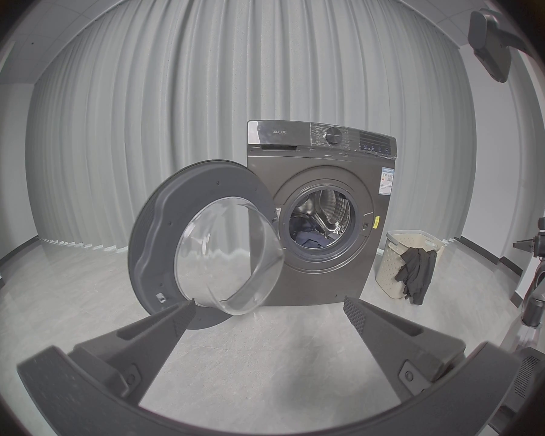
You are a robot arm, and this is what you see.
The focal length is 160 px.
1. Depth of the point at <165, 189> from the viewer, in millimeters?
242mm.
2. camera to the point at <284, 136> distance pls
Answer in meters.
0.492m.
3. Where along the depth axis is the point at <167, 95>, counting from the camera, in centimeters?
76.7cm.
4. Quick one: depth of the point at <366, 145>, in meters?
0.504m.
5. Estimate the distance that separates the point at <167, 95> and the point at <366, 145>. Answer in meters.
1.223m.
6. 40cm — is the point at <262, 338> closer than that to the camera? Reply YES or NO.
NO.
